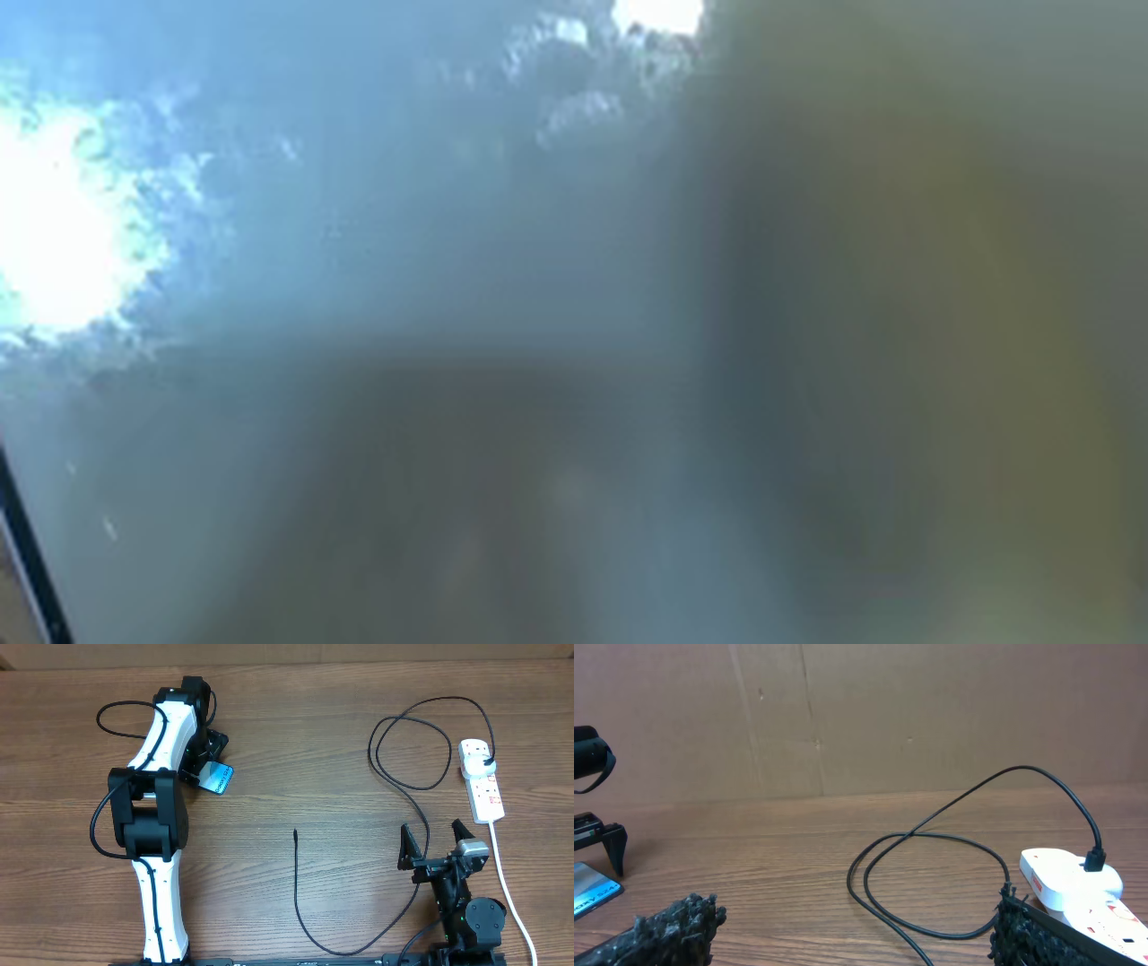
How far does the camera sit from the phone screen at <647, 367>? Roughly is fine. Maybe 8 cm.
Is point <605, 629> in excess of 4 cm from the lens? Yes or no? Yes.
What's the range from the camera to point <572, 609>? Roughly is fine. Maybe 8 cm.
Let me know the depth of point <88, 234>. Roughly is fine. It's 8 cm away.
